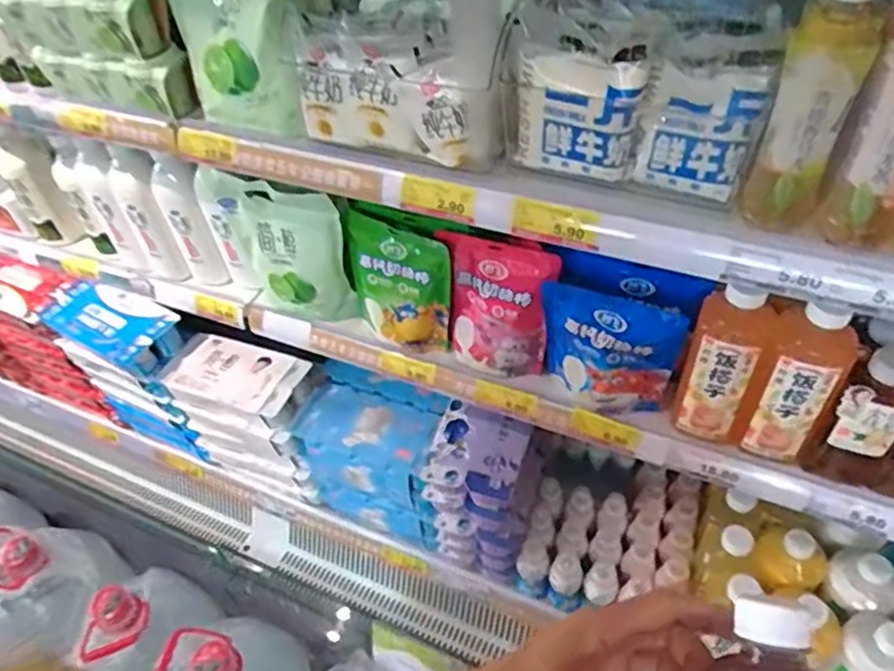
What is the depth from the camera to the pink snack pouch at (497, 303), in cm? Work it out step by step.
Edge pixels: (497, 240), (497, 375)
Physical size parallel to the image plane ~ 17.6 cm
Apparent size = 375 - 240 = 135 px
Focal length ~ 650 px
Depth = focal length * physical size / apparent size = 650 * 17.6 / 135 = 84.7 cm
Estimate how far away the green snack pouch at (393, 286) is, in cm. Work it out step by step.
Edge pixels: (349, 207), (446, 348)
Physical size parallel to the image plane ~ 23.1 cm
Apparent size = sqrt((446 - 349)**2 + (348 - 207)**2) = 171 px
Depth = focal length * physical size / apparent size = 650 * 23.1 / 171 = 87.8 cm
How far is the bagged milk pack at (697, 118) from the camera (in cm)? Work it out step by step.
Edge pixels: (745, 49), (705, 201)
Physical size parallel to the image plane ~ 14.1 cm
Apparent size = sqrt((745 - 705)**2 + (201 - 49)**2) = 157 px
Depth = focal length * physical size / apparent size = 650 * 14.1 / 157 = 58.4 cm
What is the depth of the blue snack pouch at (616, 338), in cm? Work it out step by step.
Edge pixels: (545, 330), (689, 330)
Physical size parallel to the image plane ~ 17.6 cm
Apparent size = 689 - 545 = 144 px
Depth = focal length * physical size / apparent size = 650 * 17.6 / 144 = 79.4 cm
